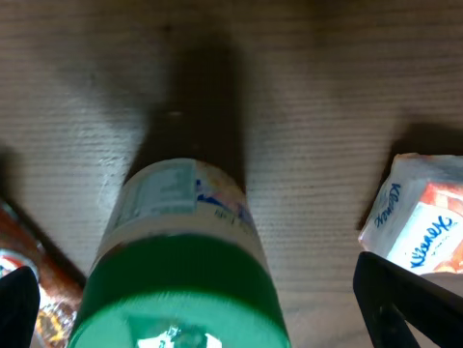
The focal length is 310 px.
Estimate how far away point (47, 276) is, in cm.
16.7
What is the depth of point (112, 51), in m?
0.130
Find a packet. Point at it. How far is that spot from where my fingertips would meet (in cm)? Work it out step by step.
Where the fingertips would meet: pixel (187, 288), depth ≈ 9.5 cm
Packet: pixel (432, 225), depth ≈ 13.3 cm
Forward = object depth - fingertip depth = 13.3 - 9.5 = 3.8 cm
Right of the fingertips ≈ 10.5 cm
Down from the fingertips ≈ -1.2 cm
Total distance = √(forward² + right² + down²) = √(3.8² + 10.5² + (-1.2)²) = 11.2 cm
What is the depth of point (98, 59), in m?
0.131
